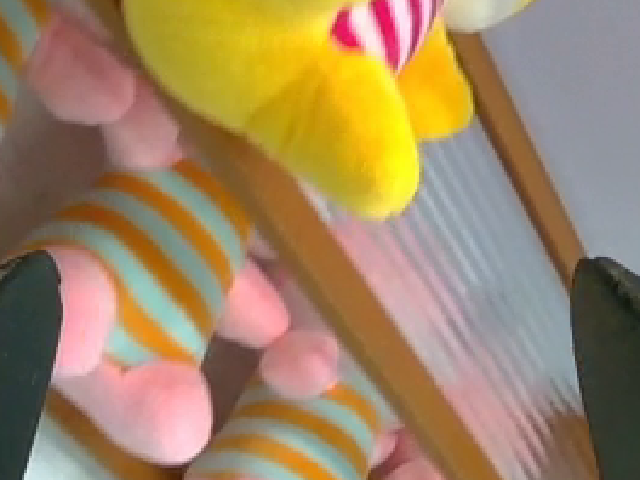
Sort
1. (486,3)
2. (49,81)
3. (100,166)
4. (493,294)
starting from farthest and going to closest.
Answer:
(493,294) > (100,166) > (49,81) > (486,3)

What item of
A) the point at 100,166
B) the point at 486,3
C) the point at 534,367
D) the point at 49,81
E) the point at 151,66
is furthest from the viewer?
the point at 534,367

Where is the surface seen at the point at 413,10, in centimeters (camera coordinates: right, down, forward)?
(2.3, -5.7, 23.1)

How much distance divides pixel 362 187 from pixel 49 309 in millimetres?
93

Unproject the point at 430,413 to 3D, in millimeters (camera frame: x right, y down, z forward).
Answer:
(41, 63, 358)

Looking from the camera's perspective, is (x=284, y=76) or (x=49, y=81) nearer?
(x=284, y=76)

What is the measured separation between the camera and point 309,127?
8.71 inches

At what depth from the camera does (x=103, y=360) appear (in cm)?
33.8

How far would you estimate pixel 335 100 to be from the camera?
216 millimetres

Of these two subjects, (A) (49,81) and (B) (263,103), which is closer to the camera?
(B) (263,103)

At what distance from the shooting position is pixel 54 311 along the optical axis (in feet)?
0.485

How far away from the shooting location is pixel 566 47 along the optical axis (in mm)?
474

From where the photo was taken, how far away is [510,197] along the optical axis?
420 millimetres

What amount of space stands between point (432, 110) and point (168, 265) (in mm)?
120

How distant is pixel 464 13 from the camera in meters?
0.283

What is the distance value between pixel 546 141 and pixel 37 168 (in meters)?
0.271

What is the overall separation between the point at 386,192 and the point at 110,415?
0.171m

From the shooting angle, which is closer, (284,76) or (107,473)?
(284,76)

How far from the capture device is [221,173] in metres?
0.274

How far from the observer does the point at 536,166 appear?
42.6 cm

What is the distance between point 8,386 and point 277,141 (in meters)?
0.114

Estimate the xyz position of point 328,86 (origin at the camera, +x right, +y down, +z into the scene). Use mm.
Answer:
(2, -35, 216)

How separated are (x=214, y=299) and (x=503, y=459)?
14.1 cm
